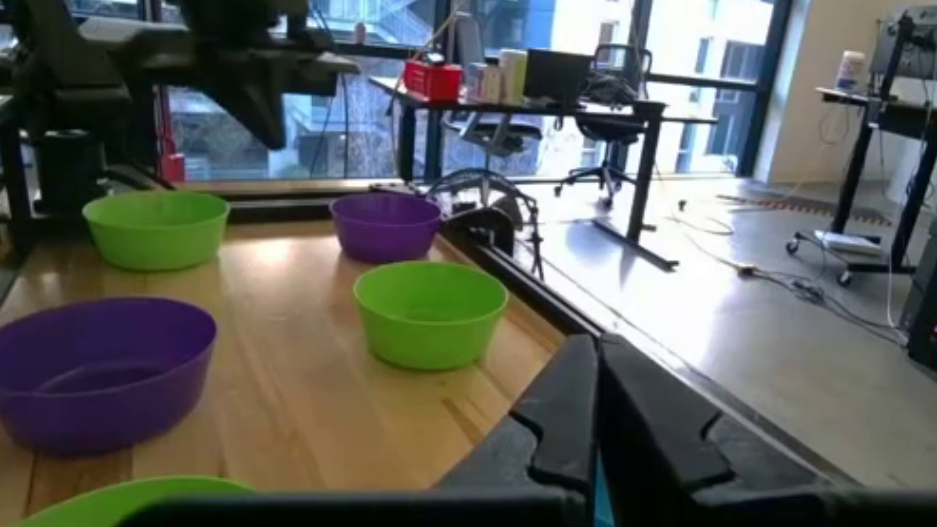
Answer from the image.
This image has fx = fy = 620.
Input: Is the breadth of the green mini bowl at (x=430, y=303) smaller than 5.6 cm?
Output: No.
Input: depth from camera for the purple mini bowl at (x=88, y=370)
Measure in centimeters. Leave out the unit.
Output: 38.8
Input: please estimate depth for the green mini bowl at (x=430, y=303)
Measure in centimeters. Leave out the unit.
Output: 52.6
